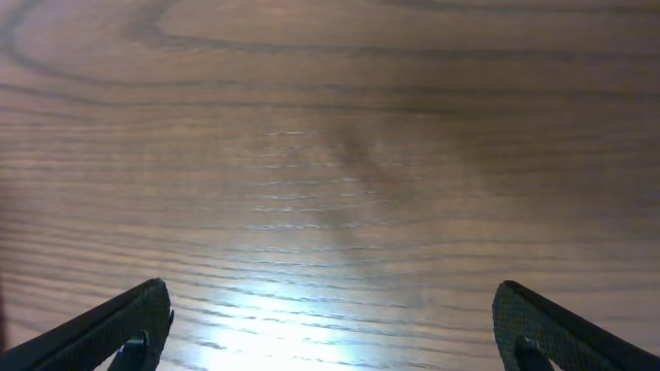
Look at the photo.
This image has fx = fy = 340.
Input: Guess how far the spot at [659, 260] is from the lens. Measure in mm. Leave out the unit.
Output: 139
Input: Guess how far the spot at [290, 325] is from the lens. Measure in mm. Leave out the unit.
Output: 175
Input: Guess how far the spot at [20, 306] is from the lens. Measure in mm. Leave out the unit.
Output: 216
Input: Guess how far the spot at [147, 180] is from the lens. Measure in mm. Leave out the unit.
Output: 195
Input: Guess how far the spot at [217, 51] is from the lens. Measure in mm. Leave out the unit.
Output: 185
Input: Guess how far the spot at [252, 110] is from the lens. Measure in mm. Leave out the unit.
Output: 180
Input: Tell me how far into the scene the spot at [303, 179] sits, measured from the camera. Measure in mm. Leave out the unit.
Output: 174
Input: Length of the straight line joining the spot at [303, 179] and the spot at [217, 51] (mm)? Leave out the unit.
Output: 88
